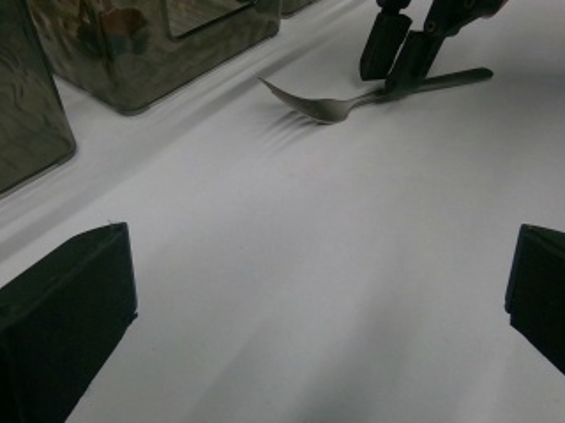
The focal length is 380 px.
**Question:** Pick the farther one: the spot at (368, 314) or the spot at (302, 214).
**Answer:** The spot at (302, 214) is the more distant one.

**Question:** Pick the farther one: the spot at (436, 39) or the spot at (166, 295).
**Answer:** The spot at (436, 39) is the more distant one.

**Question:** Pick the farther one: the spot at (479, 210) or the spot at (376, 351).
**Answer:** The spot at (479, 210) is the more distant one.

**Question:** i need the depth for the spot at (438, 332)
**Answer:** Looks like 151mm.

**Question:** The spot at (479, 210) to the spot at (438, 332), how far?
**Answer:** My estimate is 77mm.

